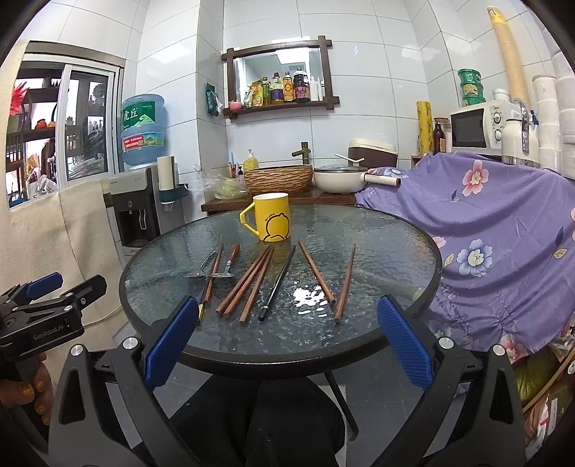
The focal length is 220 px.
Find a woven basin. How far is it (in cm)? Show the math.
Pixel: (290, 179)
Opposite edges: (246, 183), (311, 177)
Size in pixels = sqrt((311 - 246)^2 + (183 - 177)^2) = 65 px
Physical size ≈ 35.1 cm
Distance = focal length * physical size / size in pixels = 220 * 35.1 / 65 = 118.8 cm
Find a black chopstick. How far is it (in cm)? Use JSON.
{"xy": [264, 311], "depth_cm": 27.5}
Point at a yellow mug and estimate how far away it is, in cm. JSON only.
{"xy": [272, 206], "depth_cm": 50.5}
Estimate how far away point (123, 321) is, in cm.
97.1
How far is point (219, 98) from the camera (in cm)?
127.8
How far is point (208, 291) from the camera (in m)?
0.326
